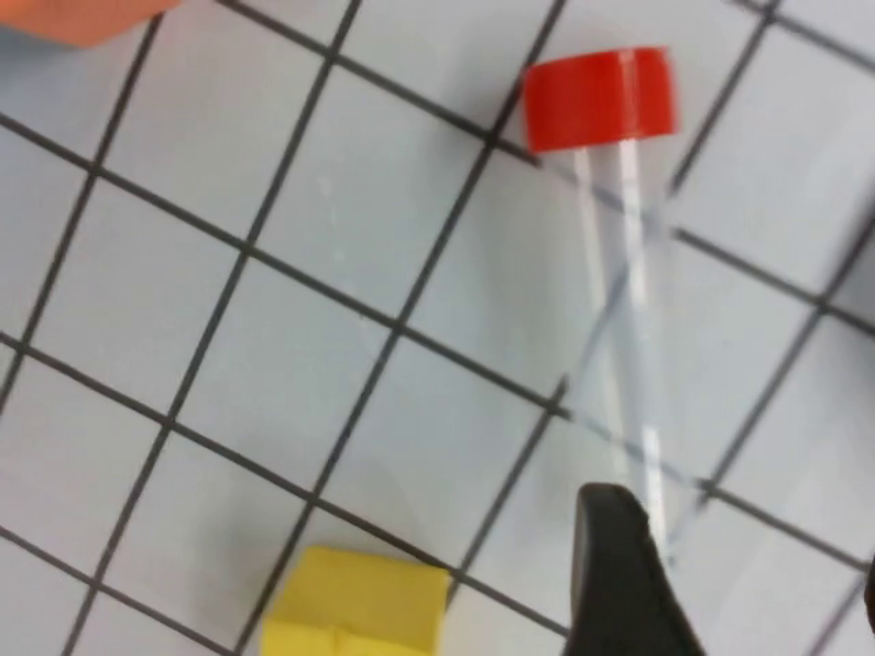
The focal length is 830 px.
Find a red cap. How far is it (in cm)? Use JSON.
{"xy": [602, 96], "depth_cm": 16.4}
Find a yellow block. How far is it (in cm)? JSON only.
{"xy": [353, 602], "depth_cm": 18.6}
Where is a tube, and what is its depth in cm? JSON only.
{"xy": [622, 315], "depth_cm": 18.7}
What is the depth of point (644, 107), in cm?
16.5
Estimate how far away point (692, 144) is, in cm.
18.2
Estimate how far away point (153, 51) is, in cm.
19.5
